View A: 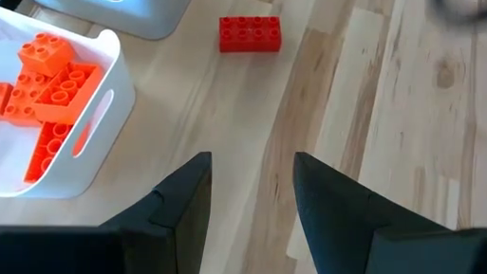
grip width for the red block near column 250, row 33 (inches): 1.4
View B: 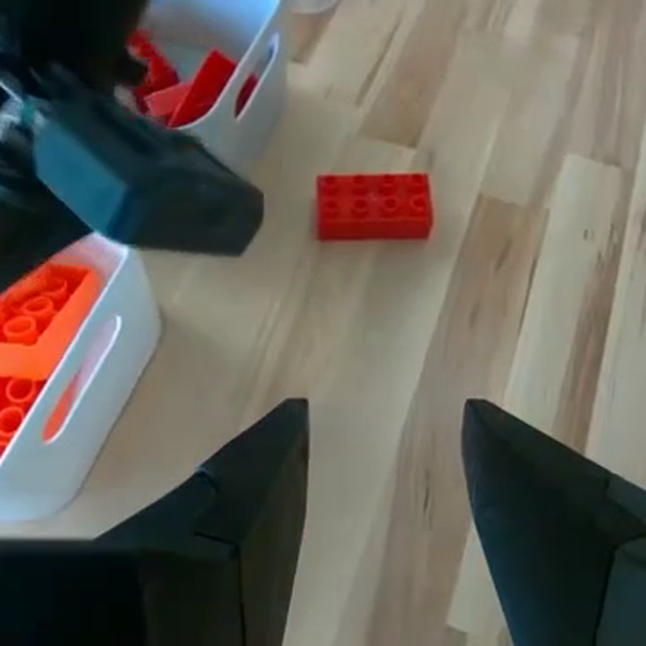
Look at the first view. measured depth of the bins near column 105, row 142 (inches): 10.6
